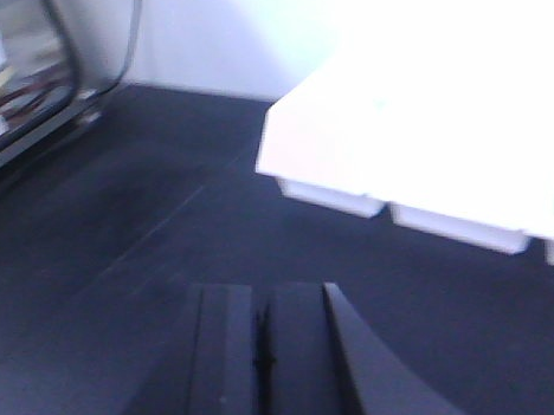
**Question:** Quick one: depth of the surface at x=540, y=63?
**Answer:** 25.3 inches.

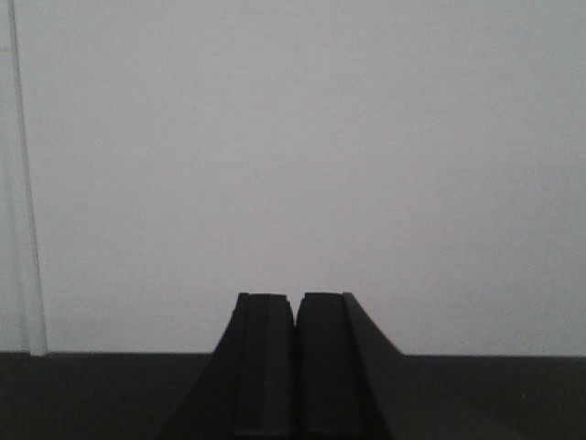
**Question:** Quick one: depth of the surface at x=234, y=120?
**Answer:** 30.4 inches.

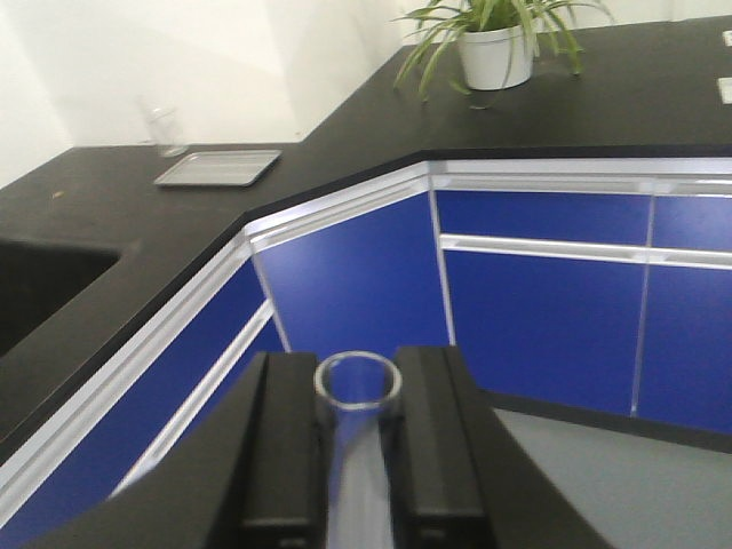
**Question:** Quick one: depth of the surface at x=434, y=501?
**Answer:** 3.1 inches.

